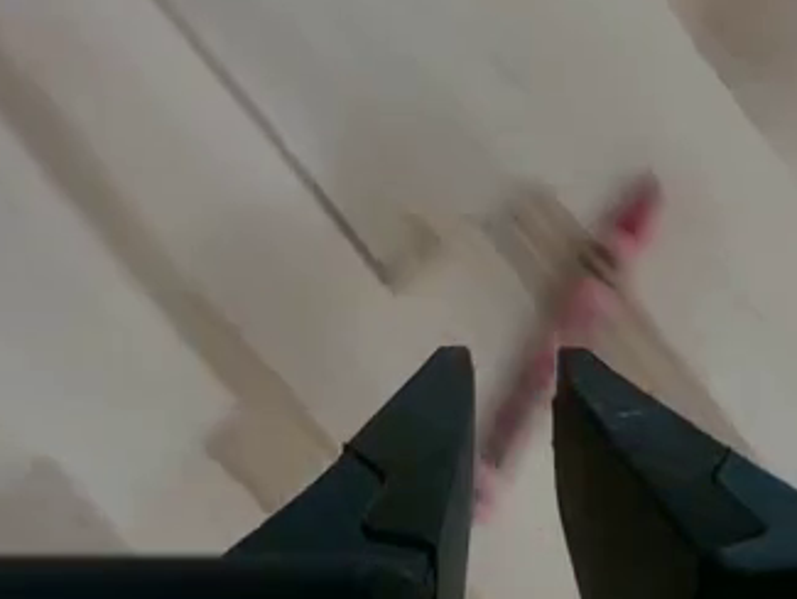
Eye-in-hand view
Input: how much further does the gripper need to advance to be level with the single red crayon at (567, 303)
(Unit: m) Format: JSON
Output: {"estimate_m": 0.07}
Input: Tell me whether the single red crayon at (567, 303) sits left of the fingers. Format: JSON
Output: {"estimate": false}
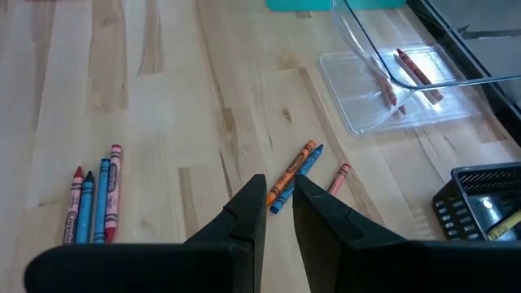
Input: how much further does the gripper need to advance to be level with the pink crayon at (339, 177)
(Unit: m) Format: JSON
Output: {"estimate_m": 0.15}
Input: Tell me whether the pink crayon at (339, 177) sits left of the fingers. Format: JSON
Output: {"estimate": false}
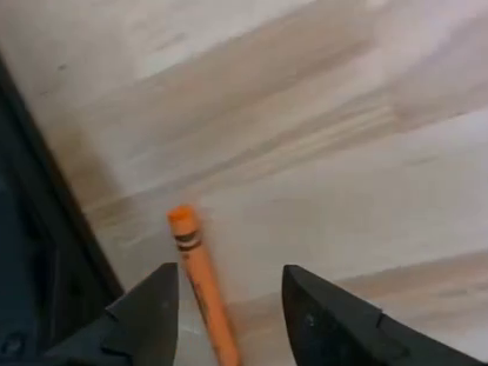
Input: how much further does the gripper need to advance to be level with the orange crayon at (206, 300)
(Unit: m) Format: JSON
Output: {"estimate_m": 0.03}
